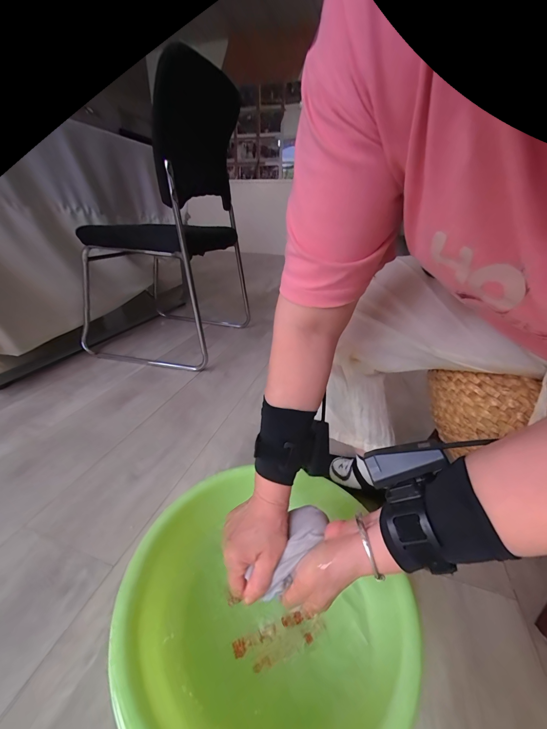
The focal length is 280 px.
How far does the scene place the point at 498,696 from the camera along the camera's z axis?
1.111 feet

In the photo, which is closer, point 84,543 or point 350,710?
point 350,710

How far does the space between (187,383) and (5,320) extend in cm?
75.5

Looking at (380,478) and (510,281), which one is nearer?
(510,281)

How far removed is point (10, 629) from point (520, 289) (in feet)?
2.225

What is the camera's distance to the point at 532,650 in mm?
374

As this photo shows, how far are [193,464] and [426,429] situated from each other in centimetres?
60.1

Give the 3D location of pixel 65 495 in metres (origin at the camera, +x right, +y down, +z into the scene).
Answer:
(-0.415, 0.261, 0.560)

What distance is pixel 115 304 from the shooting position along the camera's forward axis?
121.9cm

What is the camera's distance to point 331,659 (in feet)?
1.177

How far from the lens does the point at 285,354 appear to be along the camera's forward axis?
0.996ft

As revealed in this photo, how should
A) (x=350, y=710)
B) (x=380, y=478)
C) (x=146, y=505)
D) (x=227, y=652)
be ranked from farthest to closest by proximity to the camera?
(x=146, y=505) → (x=227, y=652) → (x=350, y=710) → (x=380, y=478)

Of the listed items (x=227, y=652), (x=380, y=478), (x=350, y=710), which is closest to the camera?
(x=380, y=478)

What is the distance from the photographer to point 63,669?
343 millimetres

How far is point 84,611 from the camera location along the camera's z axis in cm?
39.4

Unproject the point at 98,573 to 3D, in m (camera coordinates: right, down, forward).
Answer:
(-0.273, 0.325, 0.438)

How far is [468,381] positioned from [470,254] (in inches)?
11.31

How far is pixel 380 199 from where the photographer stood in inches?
8.49

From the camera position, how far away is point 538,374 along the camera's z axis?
0.346 meters

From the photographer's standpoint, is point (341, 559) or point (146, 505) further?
point (146, 505)

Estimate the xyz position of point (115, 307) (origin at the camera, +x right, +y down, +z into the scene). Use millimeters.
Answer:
(-691, -249, 1232)

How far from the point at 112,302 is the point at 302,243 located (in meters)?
1.205

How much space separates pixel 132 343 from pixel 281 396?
1.019 m
